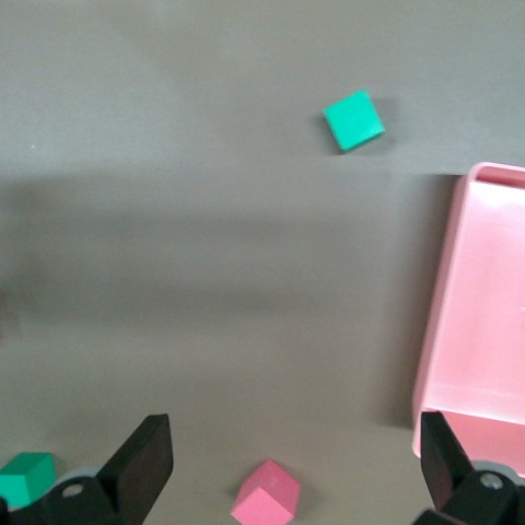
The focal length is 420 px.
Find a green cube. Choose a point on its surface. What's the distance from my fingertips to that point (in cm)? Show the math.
Where the fingertips would meet: pixel (296, 418), depth ≈ 16.4 cm
Green cube: pixel (354, 120), depth ≈ 45.1 cm
Forward = object depth − fingertip depth = 45.1 − 16.4 = 28.7 cm
Right of the fingertips ≈ 4.4 cm
Down from the fingertips ≈ -21.3 cm
Total distance = √(forward² + right² + down²) = √(28.7² + 4.4² + (-21.3)²) = 36.0 cm
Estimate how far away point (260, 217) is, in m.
0.530
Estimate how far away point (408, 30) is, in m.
0.473
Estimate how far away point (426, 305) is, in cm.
52.8
